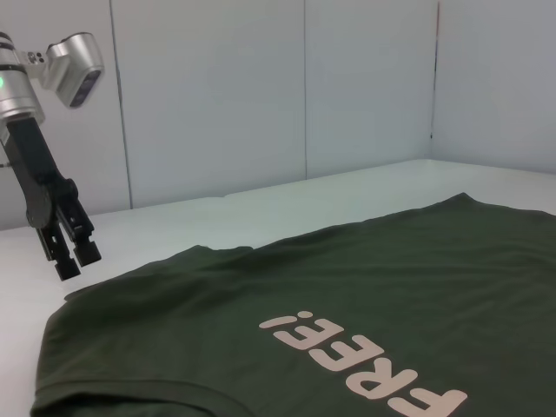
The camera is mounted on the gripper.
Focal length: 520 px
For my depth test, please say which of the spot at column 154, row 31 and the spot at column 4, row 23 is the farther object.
spot at column 154, row 31
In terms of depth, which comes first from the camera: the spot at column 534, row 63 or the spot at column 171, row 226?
spot at column 171, row 226
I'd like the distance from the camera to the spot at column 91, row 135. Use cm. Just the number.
86.3
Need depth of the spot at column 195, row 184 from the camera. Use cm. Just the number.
98.6
